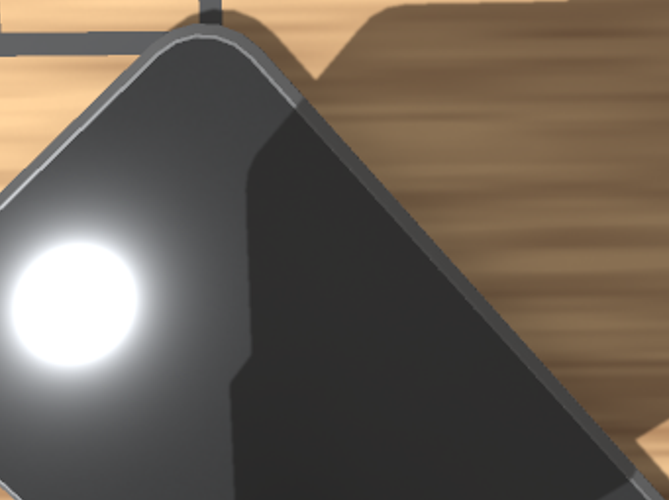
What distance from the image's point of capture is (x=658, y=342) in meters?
0.139

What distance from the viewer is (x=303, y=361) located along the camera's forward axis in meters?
0.128

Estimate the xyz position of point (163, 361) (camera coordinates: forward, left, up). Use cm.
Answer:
(12.7, 2.6, -1.7)

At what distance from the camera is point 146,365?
127 mm

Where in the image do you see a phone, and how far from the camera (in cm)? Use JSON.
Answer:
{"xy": [314, 399], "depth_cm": 13.0}

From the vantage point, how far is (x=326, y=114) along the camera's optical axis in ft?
0.420

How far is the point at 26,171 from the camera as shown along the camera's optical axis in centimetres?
12.0

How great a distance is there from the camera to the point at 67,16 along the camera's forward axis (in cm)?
12.3

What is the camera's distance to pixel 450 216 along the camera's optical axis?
0.133 meters

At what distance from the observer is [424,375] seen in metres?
0.130
